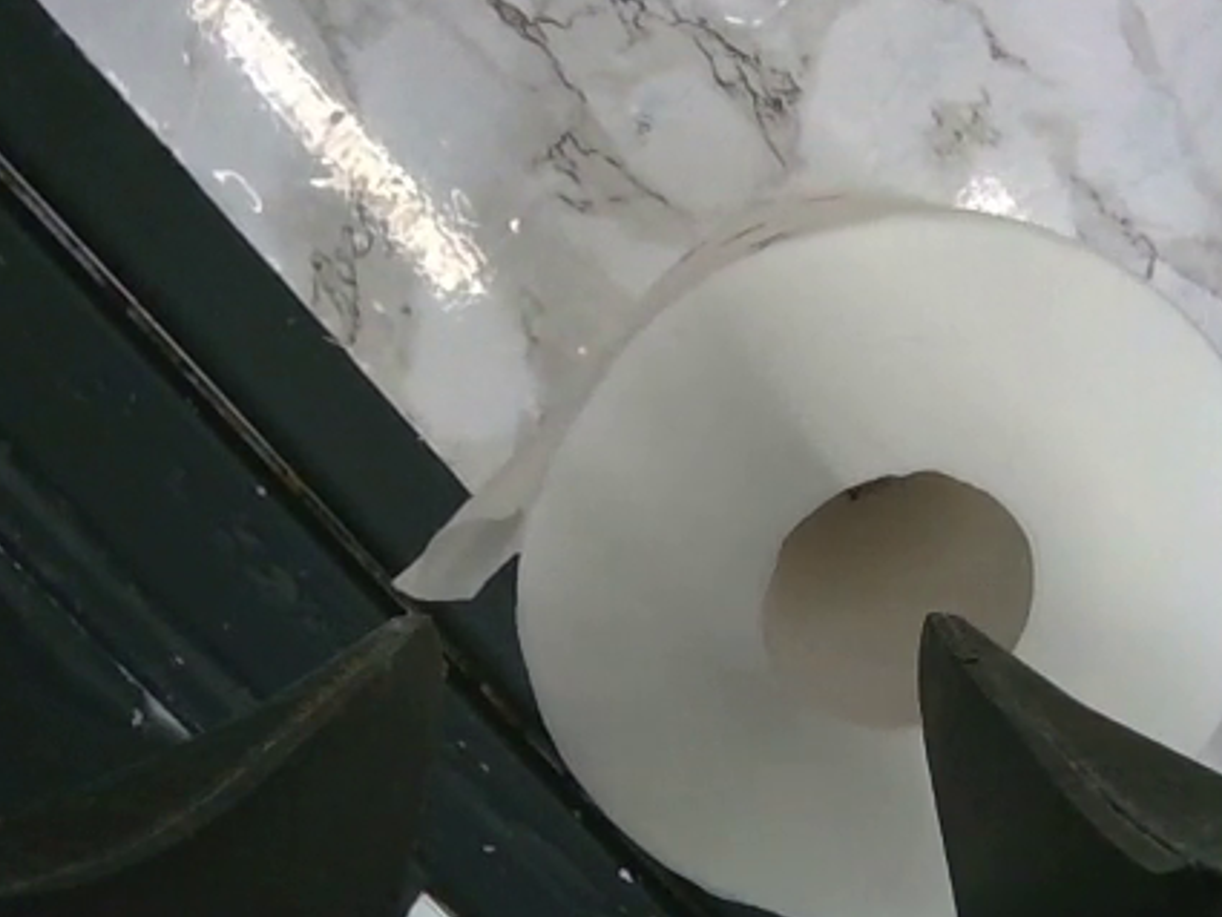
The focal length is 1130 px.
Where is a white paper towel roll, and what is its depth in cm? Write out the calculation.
Position in the image: (875, 418)
Edge pixels: (621, 825), (1151, 294)
Apparent size = √((1151 − 621)² + (825 − 294)²) = 750 px
True size ≈ 10.5 cm
Depth = focal length × true size ÷ apparent size = 1130 × 10.5 ÷ 750 = 15.8 cm
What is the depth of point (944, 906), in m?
0.17
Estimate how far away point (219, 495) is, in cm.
27.5
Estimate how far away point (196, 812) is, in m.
0.09
